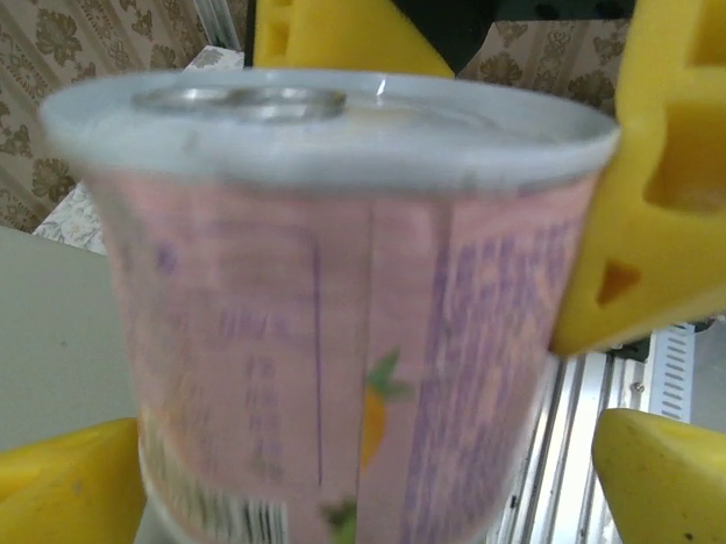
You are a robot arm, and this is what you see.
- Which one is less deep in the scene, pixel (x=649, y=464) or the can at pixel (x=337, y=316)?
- Comparing how far pixel (x=649, y=464) and the can at pixel (x=337, y=316) are from the camera, the nearer is the can at pixel (x=337, y=316).
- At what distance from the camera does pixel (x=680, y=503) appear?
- Pixel (x=680, y=503) lies at roughly 7cm from the camera.
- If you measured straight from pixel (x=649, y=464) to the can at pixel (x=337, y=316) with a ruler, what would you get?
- The actual distance between pixel (x=649, y=464) and the can at pixel (x=337, y=316) is close to 6cm.
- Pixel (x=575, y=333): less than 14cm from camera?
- yes
